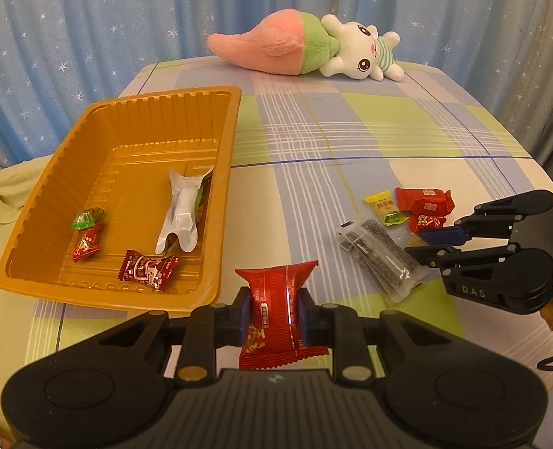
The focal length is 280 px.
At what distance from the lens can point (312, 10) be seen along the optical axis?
51.6cm

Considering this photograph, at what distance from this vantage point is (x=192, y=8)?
51.2cm

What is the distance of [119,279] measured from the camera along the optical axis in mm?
215

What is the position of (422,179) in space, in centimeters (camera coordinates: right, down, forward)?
(18.5, -5.8, 31.9)

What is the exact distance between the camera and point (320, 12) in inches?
20.68

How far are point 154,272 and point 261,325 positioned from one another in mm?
122

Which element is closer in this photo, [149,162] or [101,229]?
[101,229]

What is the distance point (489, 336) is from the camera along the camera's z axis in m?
0.194

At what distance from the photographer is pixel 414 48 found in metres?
0.612

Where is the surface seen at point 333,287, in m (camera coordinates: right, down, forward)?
(0.049, 0.054, 0.232)

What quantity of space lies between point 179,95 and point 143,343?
0.313 m

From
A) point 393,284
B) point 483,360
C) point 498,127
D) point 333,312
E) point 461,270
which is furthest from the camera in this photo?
point 498,127

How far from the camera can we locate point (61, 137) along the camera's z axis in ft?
2.416

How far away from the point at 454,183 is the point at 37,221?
0.491 meters

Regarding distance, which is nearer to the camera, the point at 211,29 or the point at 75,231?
the point at 75,231

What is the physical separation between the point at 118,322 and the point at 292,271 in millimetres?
165

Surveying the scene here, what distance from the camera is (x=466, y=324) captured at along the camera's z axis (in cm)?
20.4
